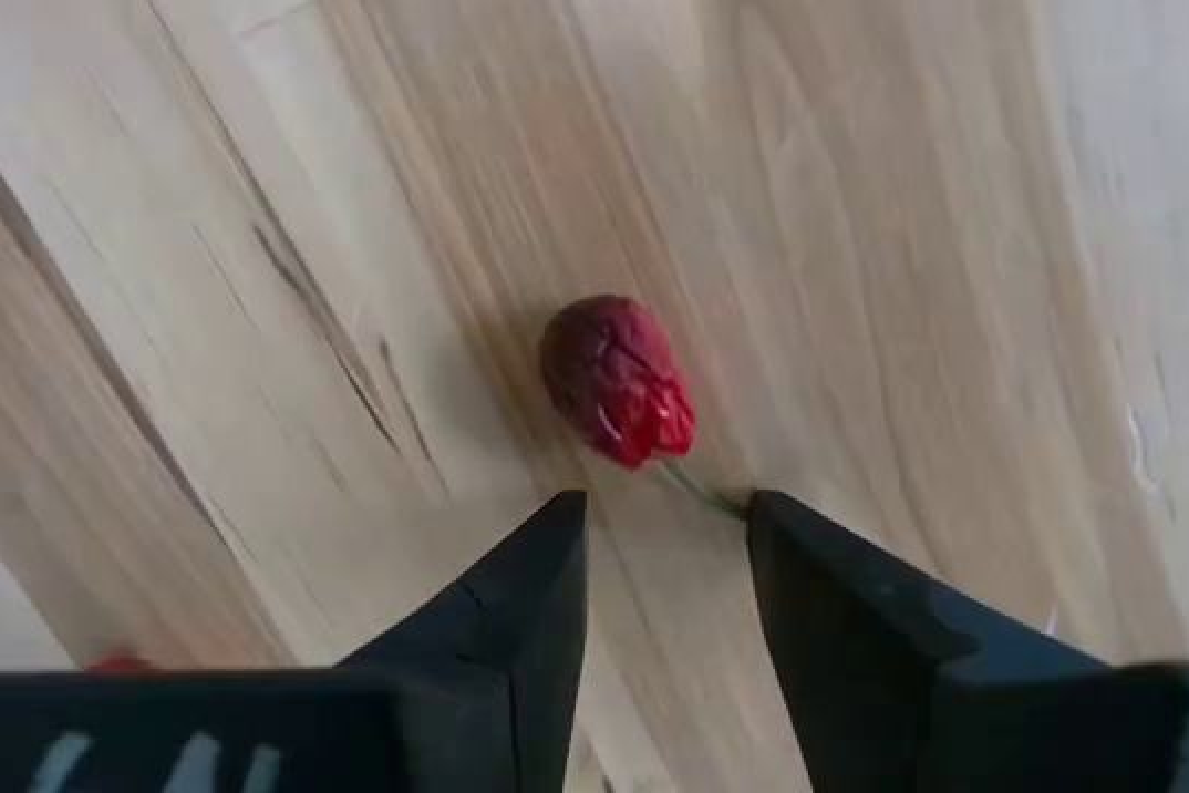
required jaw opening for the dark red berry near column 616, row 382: 1.7 centimeters
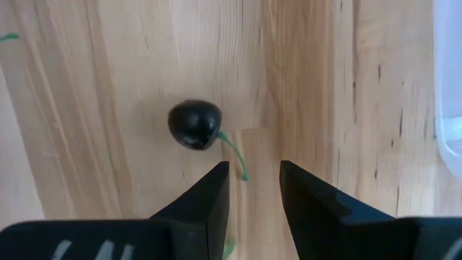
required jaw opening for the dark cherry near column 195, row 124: 2.5 centimeters
